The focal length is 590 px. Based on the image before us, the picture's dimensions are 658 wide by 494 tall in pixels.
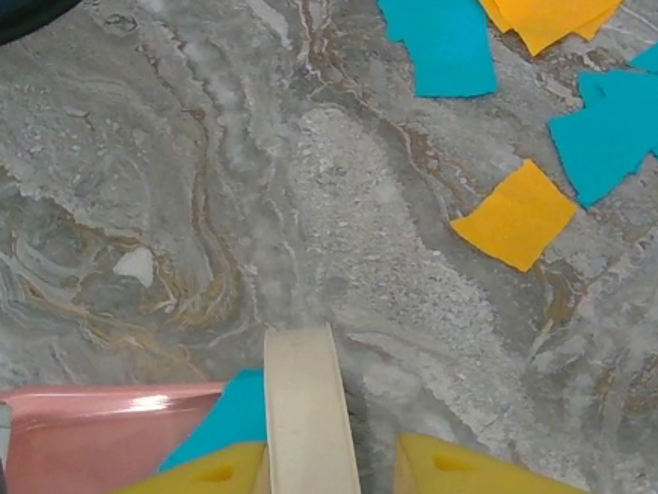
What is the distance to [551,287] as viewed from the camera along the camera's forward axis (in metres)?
0.268

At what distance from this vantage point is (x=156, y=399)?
10.03 inches

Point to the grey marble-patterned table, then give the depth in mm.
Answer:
[218,183], 302 mm

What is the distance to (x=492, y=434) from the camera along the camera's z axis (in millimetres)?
245

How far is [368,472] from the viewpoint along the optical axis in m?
0.242

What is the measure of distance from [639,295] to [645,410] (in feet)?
0.166

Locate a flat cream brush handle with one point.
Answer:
[308,425]

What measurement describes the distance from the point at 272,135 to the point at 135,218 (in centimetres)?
8.3

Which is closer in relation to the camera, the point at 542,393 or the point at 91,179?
the point at 542,393

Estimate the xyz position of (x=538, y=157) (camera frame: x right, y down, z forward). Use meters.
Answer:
(0.105, -0.045, 0.295)

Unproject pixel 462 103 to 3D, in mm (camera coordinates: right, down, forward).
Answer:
(71, -76, 312)

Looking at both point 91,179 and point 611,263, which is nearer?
point 611,263

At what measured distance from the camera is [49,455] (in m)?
0.253

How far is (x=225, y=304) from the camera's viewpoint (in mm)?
276

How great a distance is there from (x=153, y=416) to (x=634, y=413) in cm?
20.4

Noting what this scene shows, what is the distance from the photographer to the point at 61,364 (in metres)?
0.270

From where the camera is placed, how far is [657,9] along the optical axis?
1.075 feet

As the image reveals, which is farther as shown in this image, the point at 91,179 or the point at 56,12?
the point at 56,12

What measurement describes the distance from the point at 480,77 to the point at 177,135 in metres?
0.166
